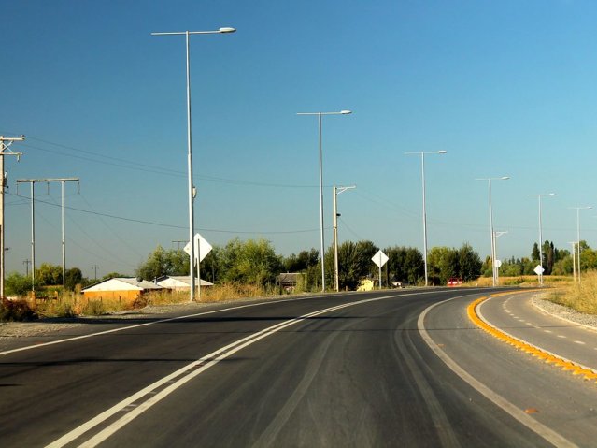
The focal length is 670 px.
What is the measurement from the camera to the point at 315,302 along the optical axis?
3431 centimetres

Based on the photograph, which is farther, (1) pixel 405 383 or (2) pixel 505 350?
(2) pixel 505 350

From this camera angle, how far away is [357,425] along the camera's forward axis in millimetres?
7268

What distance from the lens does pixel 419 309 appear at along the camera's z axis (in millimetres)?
29116

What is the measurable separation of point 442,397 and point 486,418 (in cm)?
122

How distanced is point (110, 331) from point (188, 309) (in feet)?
35.4

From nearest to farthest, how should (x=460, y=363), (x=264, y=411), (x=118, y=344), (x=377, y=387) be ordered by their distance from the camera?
(x=264, y=411), (x=377, y=387), (x=460, y=363), (x=118, y=344)

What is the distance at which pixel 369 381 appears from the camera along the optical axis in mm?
10156

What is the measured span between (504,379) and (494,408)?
89.8 inches

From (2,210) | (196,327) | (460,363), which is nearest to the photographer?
(460,363)

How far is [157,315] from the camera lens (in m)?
24.6

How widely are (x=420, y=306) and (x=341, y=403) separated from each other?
23503 millimetres

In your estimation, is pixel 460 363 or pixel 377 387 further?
pixel 460 363

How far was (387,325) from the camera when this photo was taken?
20776 millimetres

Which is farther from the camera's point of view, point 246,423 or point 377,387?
point 377,387

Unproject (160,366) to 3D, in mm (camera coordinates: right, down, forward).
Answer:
(-2387, 2453, 11643)

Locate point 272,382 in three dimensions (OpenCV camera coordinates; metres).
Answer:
(-0.39, 2.34, 9.99)

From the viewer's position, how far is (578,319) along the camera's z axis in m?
21.6

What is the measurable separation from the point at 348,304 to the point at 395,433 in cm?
2578

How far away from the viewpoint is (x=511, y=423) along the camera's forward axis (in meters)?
7.39

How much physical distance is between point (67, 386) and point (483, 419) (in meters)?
5.68

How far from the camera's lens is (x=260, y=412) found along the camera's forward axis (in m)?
7.83

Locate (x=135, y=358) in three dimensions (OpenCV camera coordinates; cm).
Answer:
(-302, 251, 1255)
